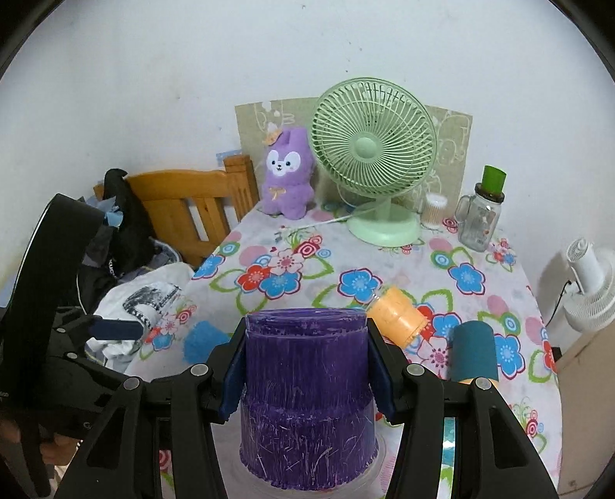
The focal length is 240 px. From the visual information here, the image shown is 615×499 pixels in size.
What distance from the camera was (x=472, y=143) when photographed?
0.431 m

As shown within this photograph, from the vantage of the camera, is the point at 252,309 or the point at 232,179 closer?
the point at 252,309

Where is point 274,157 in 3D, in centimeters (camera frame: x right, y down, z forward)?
(-7.9, -22.2, 54.3)

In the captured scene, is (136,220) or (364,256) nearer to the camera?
(364,256)

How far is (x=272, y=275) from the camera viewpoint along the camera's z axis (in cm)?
43.7

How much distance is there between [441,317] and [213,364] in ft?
1.183

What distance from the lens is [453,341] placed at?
0.273 m

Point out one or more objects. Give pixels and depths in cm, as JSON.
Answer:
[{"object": "purple cup", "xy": [306, 393], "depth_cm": 6.8}]

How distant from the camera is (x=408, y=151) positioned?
313 millimetres

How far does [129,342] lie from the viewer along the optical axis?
1.316 feet

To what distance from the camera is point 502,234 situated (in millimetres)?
491

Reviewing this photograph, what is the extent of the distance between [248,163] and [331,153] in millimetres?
318

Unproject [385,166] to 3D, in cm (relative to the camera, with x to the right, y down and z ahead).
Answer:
(12.2, -13.1, 34.5)

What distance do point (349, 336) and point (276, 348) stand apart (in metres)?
0.026

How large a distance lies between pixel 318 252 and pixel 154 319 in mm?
436

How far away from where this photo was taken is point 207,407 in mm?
59

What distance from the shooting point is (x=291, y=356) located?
0.072m

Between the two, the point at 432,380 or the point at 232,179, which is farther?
the point at 232,179
